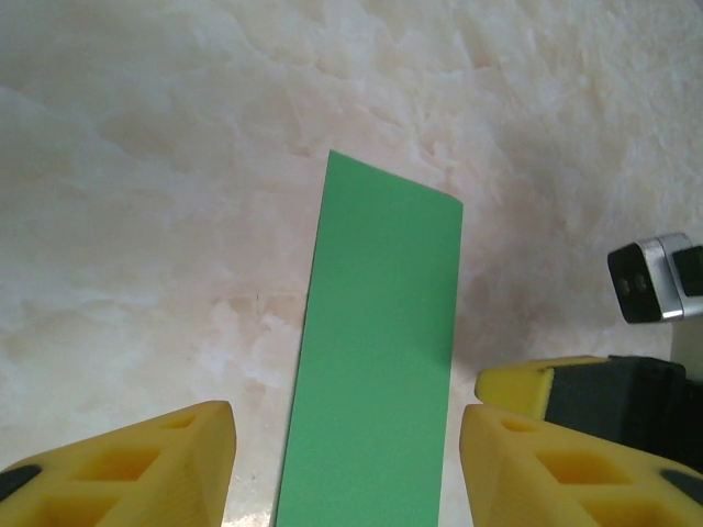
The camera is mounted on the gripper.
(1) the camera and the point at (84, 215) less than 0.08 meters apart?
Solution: No.
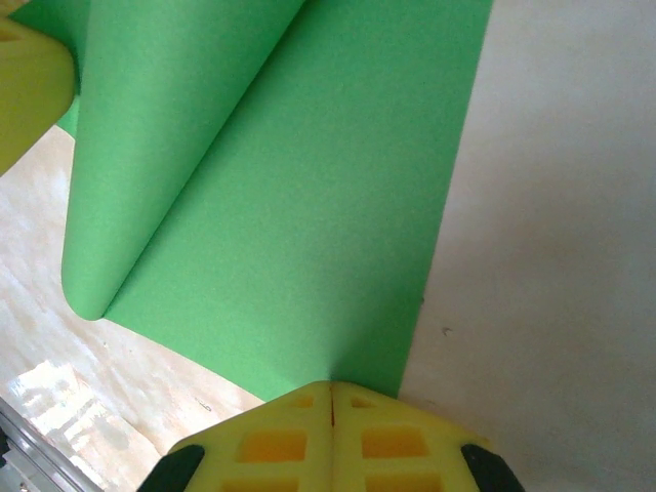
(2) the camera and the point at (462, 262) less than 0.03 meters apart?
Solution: No.
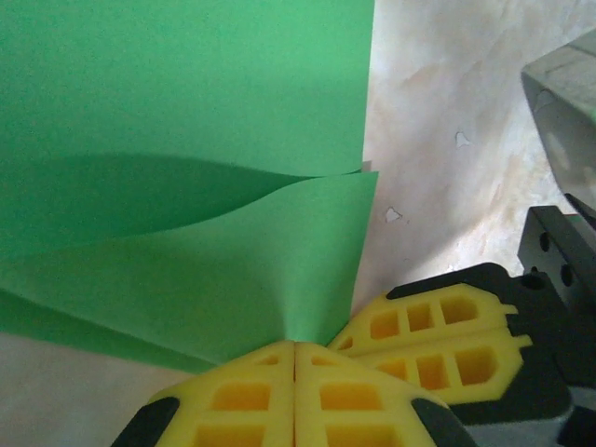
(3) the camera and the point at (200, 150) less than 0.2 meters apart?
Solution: Yes.
